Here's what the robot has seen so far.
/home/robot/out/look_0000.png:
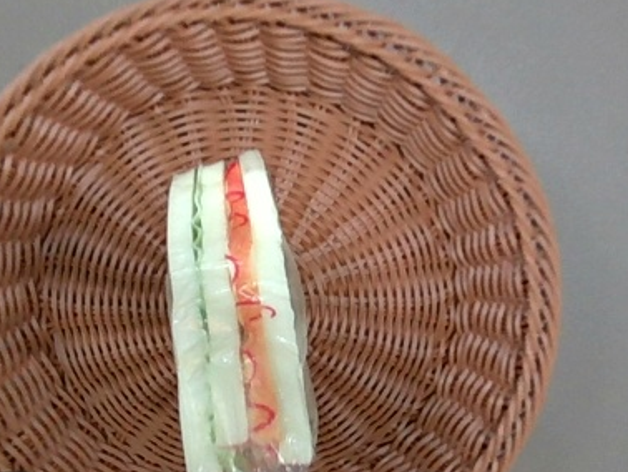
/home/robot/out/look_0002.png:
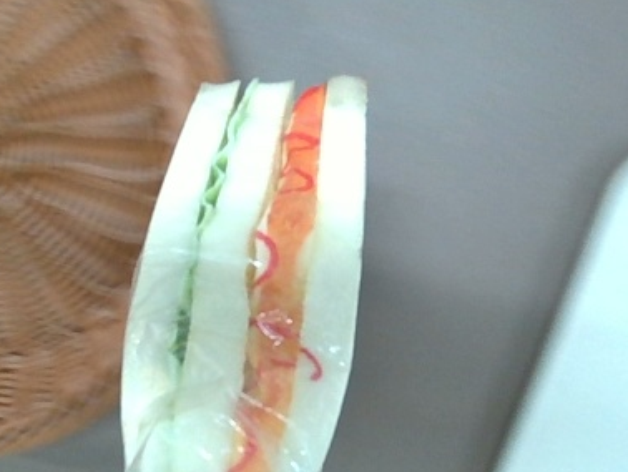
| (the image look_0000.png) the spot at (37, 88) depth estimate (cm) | 27.9 |
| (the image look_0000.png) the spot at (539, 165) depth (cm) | 34.9 |
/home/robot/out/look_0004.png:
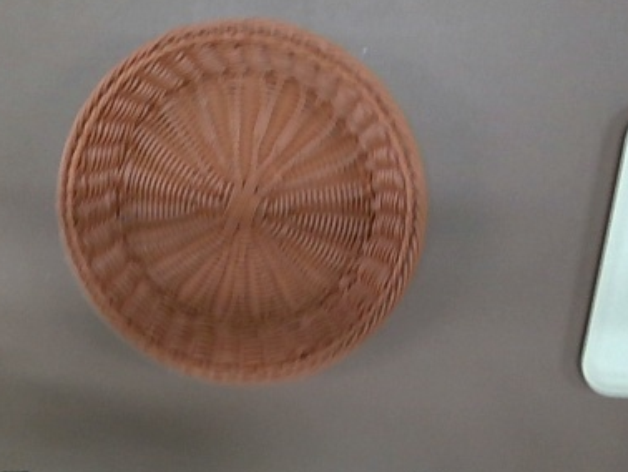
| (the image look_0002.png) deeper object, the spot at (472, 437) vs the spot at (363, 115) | spot at (472, 437) |
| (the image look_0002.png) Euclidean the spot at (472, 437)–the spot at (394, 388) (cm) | 5.0 |
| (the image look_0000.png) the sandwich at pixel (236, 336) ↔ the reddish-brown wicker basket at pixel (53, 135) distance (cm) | 13.9 |
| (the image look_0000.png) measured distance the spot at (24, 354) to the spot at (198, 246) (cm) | 13.3 |
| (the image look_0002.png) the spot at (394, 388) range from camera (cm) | 34.0 |
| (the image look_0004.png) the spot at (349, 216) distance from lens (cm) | 55.7 |
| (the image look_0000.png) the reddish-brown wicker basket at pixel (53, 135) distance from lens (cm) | 30.1 |
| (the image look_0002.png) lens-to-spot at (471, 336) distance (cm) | 33.5 |
